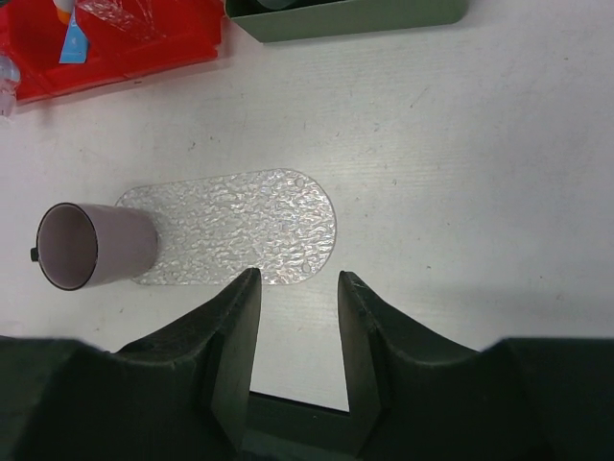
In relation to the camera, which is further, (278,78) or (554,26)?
(278,78)

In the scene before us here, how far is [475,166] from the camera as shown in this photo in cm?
31.5

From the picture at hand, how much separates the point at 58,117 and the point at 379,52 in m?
0.43

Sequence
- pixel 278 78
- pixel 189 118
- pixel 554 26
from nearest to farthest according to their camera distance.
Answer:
pixel 554 26 → pixel 278 78 → pixel 189 118

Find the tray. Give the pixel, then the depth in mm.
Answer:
(241,225), 400 mm

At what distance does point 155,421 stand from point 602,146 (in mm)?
348

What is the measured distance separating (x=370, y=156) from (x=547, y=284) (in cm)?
18.1

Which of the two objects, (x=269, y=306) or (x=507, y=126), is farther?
(x=269, y=306)

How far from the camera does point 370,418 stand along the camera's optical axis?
77 mm

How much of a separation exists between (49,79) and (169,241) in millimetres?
242

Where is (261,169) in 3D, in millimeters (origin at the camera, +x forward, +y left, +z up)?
(389, 45, 61)

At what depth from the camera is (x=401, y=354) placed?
0.07m

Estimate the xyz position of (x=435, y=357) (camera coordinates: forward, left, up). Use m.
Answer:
(0.062, -0.022, -0.021)

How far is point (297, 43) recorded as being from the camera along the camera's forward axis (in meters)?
0.37

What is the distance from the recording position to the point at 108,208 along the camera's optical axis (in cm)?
39.9

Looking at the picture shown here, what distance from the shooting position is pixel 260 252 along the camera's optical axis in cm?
39.3

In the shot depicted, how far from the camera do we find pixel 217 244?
0.41 m

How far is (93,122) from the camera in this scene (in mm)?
474
